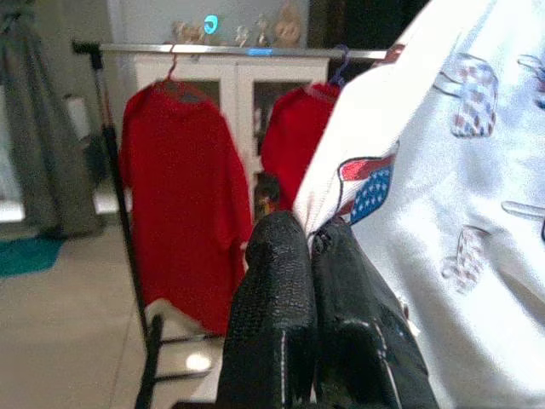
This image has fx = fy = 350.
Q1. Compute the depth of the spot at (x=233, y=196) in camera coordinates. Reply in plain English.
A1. Its depth is about 74.3 cm.

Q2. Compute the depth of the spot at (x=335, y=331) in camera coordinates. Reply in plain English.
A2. Its depth is about 6.1 cm.

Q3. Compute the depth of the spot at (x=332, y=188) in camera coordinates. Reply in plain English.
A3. Its depth is about 8.7 cm.

